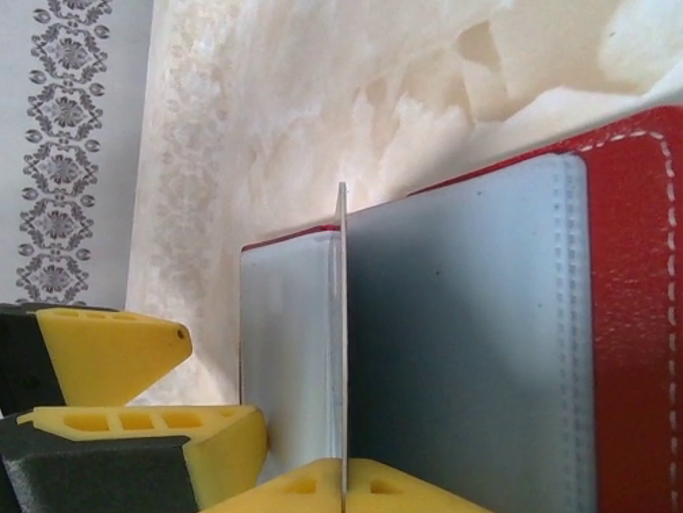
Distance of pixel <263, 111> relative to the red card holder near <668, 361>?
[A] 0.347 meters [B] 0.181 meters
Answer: B
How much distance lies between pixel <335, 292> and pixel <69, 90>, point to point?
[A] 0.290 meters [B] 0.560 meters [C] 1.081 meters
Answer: B
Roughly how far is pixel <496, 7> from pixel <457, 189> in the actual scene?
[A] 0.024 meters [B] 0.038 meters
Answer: B
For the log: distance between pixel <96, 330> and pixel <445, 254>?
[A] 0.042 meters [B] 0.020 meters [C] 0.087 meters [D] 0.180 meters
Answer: D
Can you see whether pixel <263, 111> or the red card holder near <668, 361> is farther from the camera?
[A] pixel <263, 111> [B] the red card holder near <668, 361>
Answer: A
